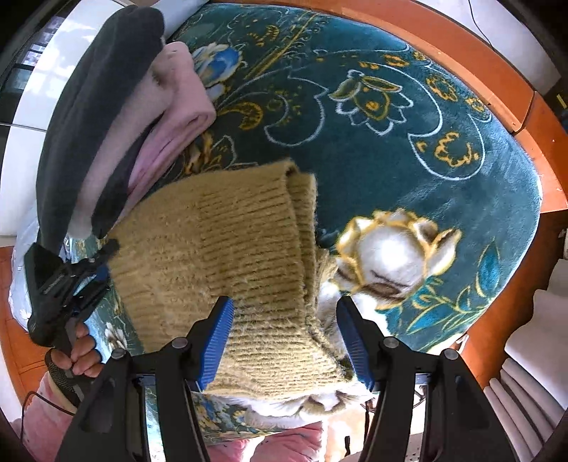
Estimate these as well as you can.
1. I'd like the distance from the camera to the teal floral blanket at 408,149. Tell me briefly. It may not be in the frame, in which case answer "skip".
14.8 centimeters from the camera.
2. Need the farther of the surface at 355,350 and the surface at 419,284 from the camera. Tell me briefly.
The surface at 419,284 is deeper.
